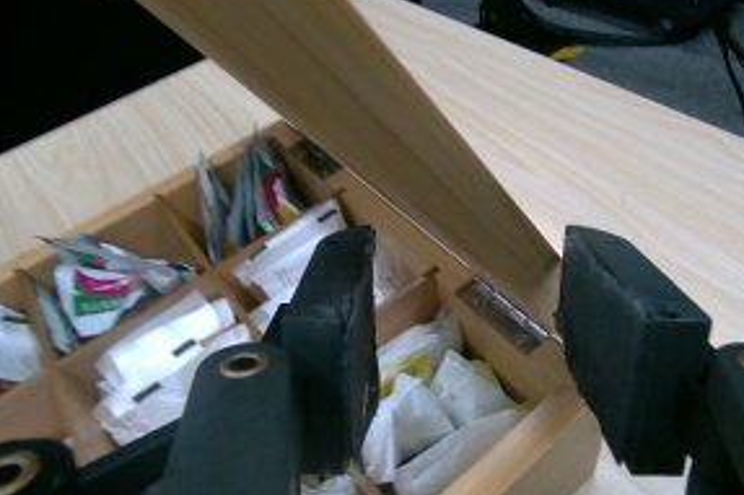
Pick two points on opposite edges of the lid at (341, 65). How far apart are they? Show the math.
Actual size ≈ 1.3 cm
Endpoints: (295, 124), (371, 29)
Apparent size = √((371 − 295)² + (124 − 29)²) = 122 px
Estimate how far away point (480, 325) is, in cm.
21.4
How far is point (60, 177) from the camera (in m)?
0.441
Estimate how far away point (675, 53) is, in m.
1.587
